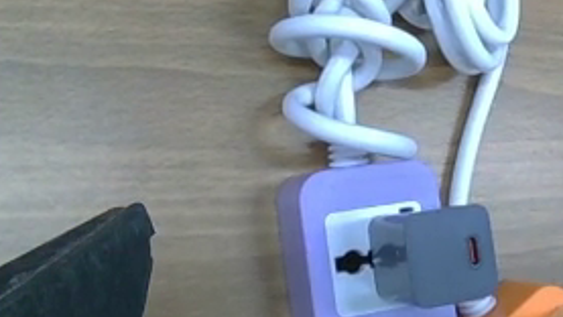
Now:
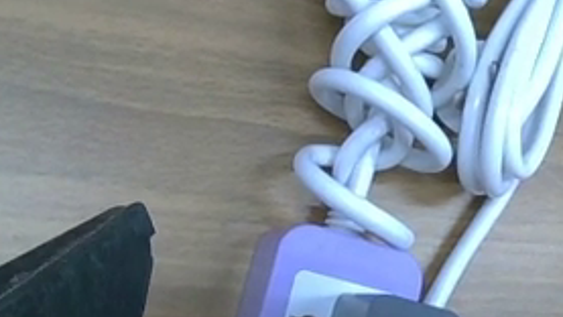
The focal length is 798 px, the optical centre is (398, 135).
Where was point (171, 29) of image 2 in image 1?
out of view
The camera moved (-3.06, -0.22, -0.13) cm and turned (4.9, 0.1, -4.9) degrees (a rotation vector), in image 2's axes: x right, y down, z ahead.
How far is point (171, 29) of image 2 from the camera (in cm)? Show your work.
Match in image 1: out of view, so can't triangulate
Depth by eye ≈ 27.2 cm
